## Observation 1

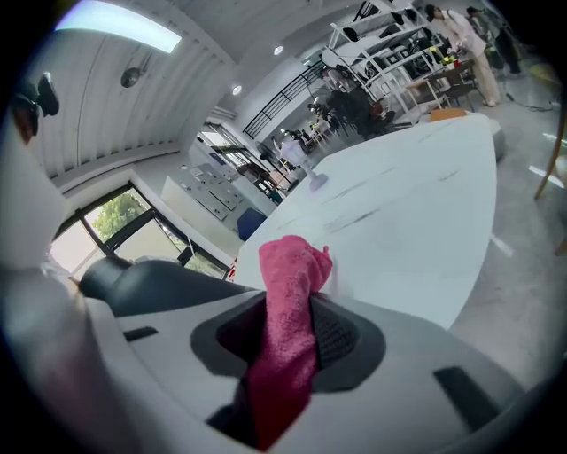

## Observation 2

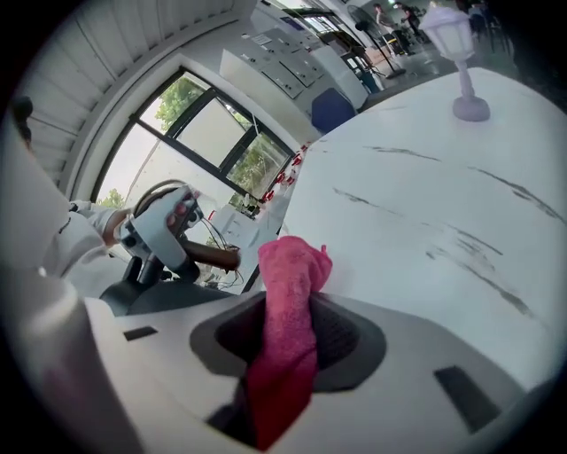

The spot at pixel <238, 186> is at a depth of 1.717 m.
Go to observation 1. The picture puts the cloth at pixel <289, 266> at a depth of 0.099 m.
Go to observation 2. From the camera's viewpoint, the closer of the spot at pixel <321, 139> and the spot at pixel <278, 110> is the spot at pixel <321, 139>.
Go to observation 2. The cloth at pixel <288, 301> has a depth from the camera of 0.081 m.
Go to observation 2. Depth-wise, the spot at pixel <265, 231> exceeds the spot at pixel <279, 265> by 1.406 m.
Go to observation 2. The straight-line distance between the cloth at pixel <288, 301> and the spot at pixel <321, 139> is 0.552 m.
